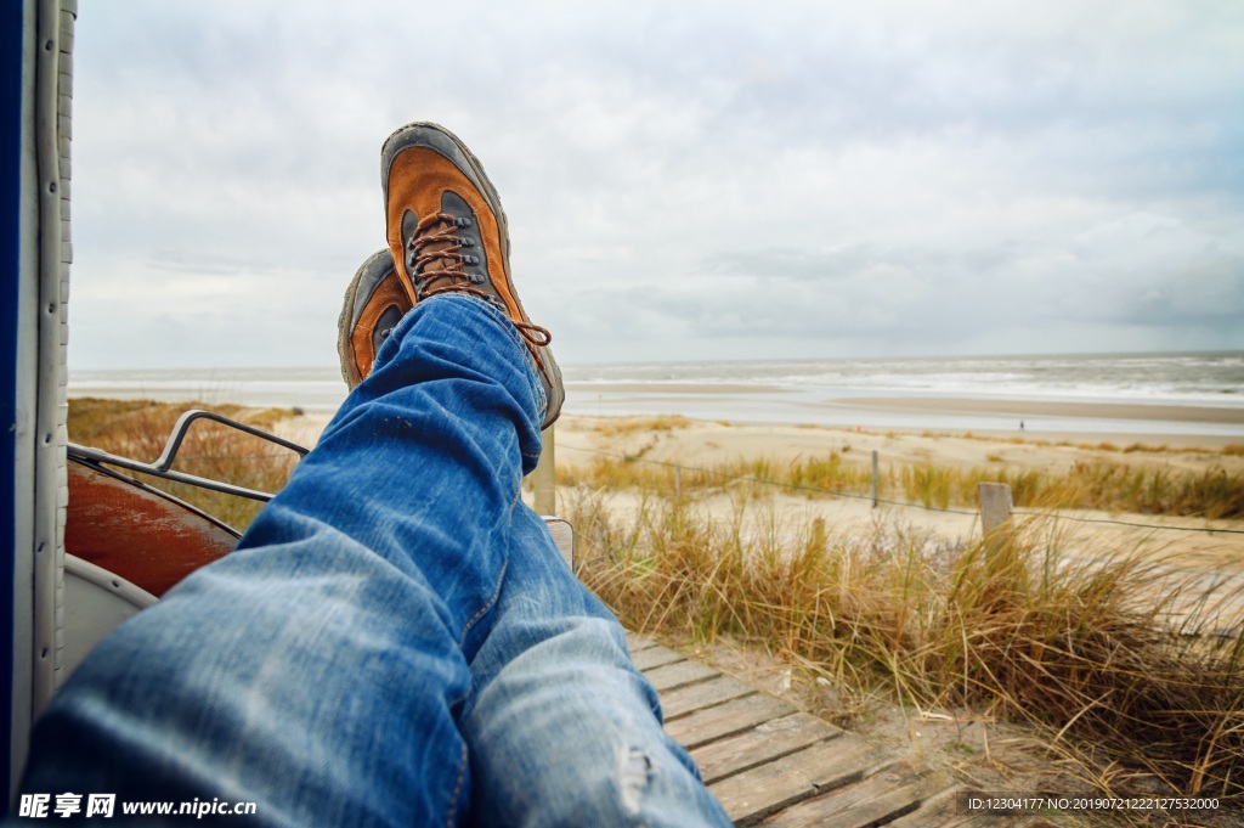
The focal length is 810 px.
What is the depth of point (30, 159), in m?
0.740
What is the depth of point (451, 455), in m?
1.032
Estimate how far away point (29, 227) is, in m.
0.740
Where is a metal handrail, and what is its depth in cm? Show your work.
Location: (175, 446)
Edge pixels: (71, 456), (305, 456)
Span in the image = 305 − 71 = 234 px
Physical span ≈ 30.0 cm
Distance from the camera = focal length × physical span ÷ span in the image = 810 × 30.0 ÷ 234 = 103.8 cm
